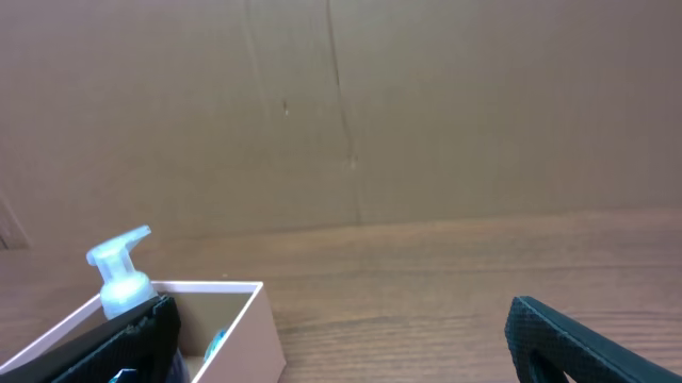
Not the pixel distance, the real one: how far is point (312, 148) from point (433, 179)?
22.1 centimetres.
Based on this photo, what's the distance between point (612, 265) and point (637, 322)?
10.7 centimetres.
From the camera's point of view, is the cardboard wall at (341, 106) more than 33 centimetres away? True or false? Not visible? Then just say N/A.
True.
